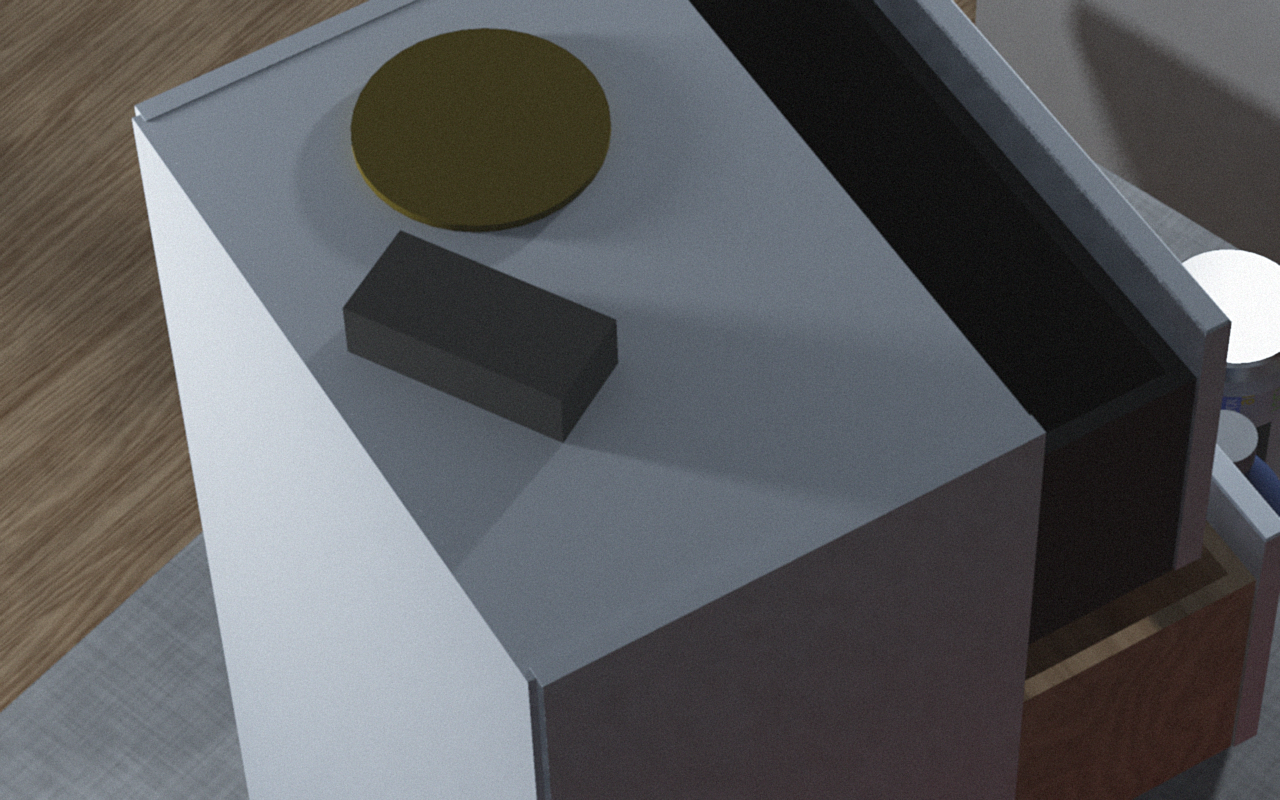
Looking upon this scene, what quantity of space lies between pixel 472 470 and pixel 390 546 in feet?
0.179

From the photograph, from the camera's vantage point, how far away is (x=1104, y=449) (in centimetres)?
165.4

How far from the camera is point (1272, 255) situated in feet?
8.451

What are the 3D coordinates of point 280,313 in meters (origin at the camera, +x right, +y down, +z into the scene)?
(-0.132, -0.032, 1.630)

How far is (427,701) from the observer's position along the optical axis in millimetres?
1673

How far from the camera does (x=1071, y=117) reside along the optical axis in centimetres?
262.5

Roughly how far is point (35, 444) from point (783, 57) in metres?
1.426

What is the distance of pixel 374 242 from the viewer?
1649 millimetres

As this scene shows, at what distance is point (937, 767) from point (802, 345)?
0.206m

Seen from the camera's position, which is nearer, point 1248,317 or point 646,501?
point 646,501

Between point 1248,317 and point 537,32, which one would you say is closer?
point 537,32

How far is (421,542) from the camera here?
1.576 metres

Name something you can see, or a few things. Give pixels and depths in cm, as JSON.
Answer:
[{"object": "coaster", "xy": [480, 130], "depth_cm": 167.6}]

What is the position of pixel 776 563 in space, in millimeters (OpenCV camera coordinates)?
(48, 57, 1556)

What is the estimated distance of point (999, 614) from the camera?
1.667 metres

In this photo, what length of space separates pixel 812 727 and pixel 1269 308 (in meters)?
0.523

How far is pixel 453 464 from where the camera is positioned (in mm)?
1586
